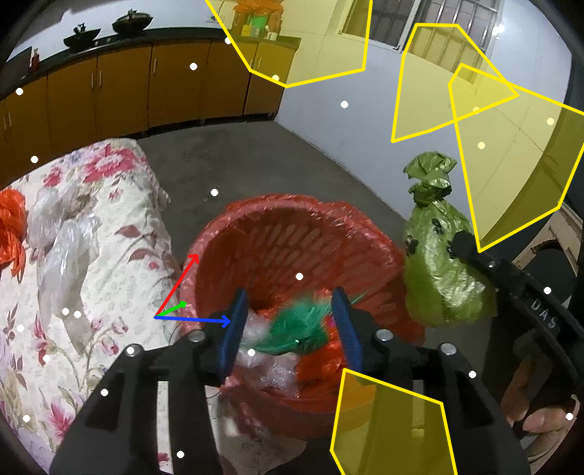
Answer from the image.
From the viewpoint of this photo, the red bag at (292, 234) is 0.337 meters away.
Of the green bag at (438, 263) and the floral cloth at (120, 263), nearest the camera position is the green bag.
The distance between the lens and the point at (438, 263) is 0.133 meters.
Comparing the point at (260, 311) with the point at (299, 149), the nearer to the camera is the point at (260, 311).
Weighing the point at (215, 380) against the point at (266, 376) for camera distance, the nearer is the point at (215, 380).
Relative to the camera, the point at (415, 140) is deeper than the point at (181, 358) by 1.013 meters.
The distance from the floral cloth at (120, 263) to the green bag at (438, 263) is 0.278 meters.
